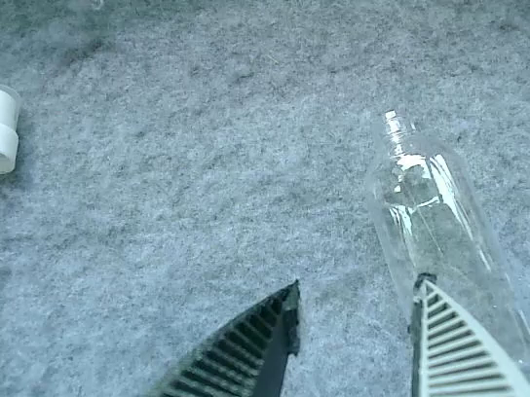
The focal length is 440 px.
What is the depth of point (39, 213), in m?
0.206
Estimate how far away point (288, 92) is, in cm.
22.4
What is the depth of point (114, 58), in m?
0.238
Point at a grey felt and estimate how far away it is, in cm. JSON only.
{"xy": [196, 155], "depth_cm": 21.3}
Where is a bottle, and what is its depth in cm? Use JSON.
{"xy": [434, 233], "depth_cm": 19.3}
